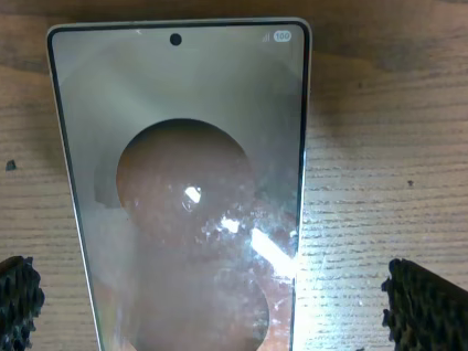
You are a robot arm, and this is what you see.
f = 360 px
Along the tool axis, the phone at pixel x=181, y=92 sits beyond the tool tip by 33 mm.
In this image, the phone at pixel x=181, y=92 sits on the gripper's left.
